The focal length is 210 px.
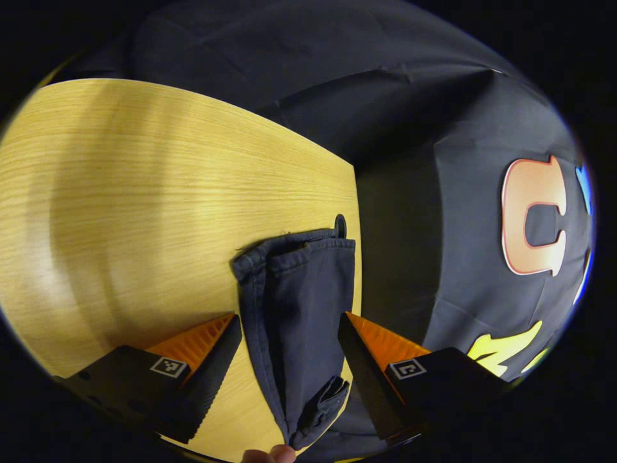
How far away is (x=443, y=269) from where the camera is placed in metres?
0.35

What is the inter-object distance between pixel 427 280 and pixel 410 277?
0.129 ft

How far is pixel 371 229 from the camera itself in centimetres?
44.9

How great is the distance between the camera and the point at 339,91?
0.36 metres

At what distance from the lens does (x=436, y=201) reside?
1.151ft

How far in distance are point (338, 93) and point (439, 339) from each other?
690 millimetres

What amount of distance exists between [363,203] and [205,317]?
1.339 ft

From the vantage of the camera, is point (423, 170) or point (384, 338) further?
point (423, 170)

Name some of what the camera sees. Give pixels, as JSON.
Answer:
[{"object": "jeans", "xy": [297, 308]}, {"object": "worktop", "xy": [143, 213]}]

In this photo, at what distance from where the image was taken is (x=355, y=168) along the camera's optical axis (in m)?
0.45

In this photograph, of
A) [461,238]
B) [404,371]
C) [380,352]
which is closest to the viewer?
[404,371]

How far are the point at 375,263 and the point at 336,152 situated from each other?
0.32m

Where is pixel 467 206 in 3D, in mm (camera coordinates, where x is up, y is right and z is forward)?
(58, 319, 317)

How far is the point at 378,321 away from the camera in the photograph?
454 millimetres

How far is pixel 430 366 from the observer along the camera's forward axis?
0.196ft

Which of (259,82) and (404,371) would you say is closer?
(404,371)

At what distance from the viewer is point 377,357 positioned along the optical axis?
0.08 meters

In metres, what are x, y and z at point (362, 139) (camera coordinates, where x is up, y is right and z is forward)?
(0.240, 0.128, 0.421)
